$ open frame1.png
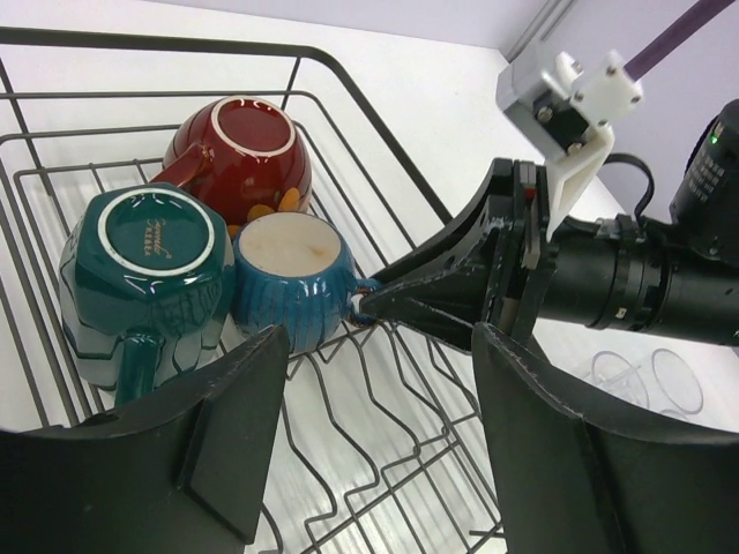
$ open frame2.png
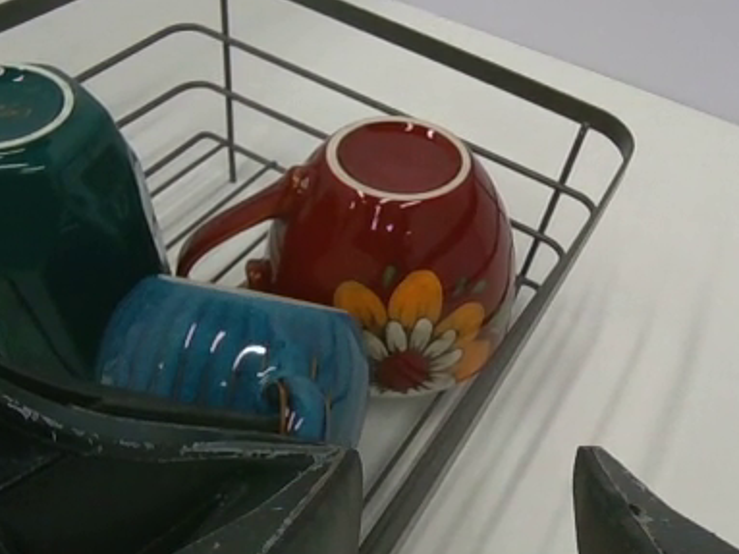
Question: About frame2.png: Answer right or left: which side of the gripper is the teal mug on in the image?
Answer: left

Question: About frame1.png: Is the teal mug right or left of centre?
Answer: left

